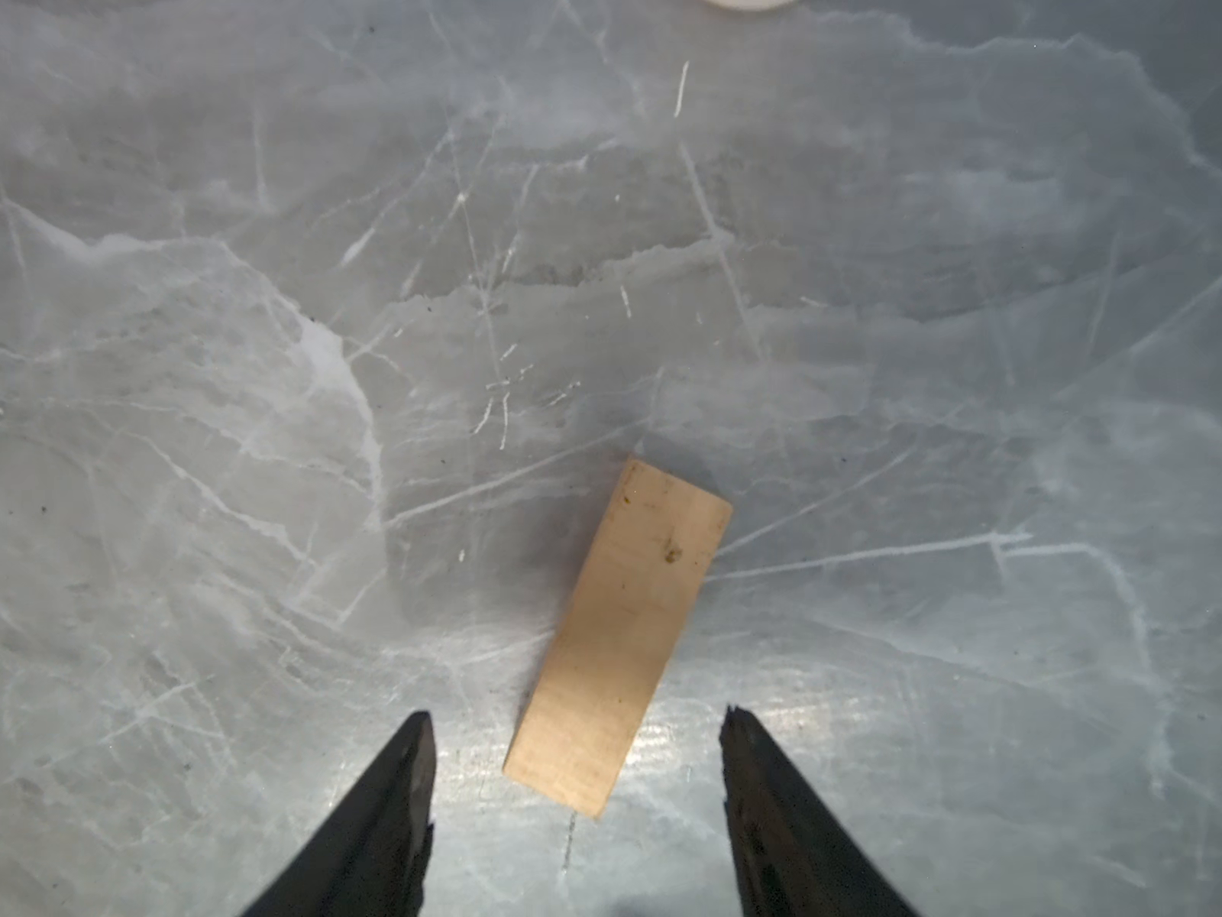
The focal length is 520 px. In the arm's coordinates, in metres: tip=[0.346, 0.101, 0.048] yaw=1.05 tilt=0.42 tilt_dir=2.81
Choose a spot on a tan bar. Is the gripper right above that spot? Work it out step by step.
Tan bar: at (617, 635)
Going straight down, the gripper lands at: (583, 678)
Offset right in the picture: about 0.007 m
Offset up in the picture: about 0.010 m
Picture right, in the arm's axes = (cos(yaw), sin(yaw)) = (cos(1.05), sin(1.05)) = (0.498, 0.867)
Picture up, in the arm's axes = (-sin(yaw), cos(yaw)) = (-0.867, 0.498)
Move = offset right * picture right + offset up * picture up = 0.007 * (0.498, 0.867) + 0.010 * (-0.867, 0.498) = (-0.005, 0.011) m
Target = tip + move = (0.346, 0.101) + (-0.005, 0.011) = (0.341, 0.112) m
Length of the move = sqrt((-0.005)^2 + 0.011^2) = 0.012 m
Lined up (within 0.02 m)? 0.012 < 0.02, so yes
